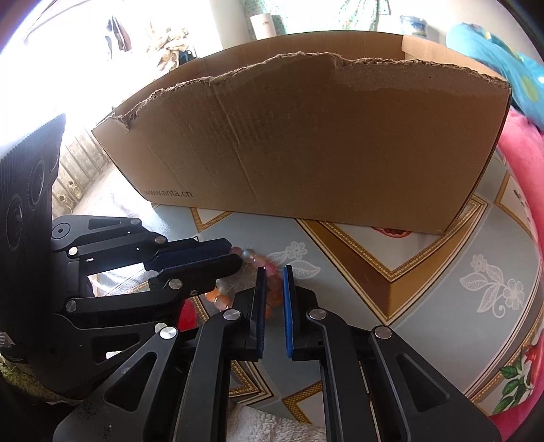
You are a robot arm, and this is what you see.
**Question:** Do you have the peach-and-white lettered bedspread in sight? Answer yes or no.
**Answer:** no

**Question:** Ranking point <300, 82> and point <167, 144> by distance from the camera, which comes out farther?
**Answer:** point <167, 144>

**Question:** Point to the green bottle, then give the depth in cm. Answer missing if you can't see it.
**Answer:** missing

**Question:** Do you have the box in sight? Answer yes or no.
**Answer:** yes

